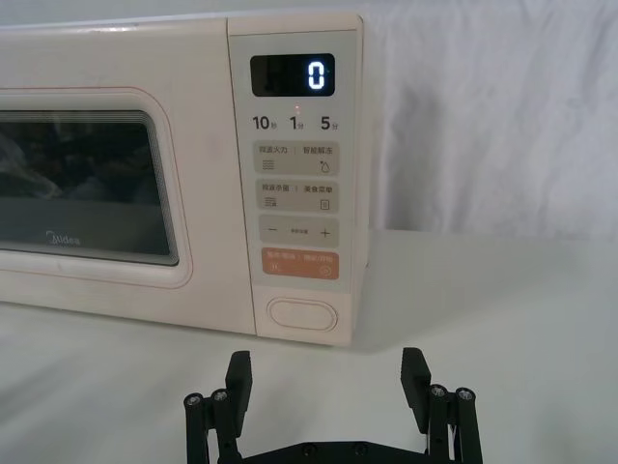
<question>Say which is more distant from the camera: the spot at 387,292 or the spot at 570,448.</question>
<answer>The spot at 387,292</answer>
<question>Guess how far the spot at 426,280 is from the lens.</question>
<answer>16.8 inches</answer>
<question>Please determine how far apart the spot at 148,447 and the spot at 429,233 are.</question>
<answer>16.7 inches</answer>
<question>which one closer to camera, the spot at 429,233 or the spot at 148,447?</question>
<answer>The spot at 148,447</answer>
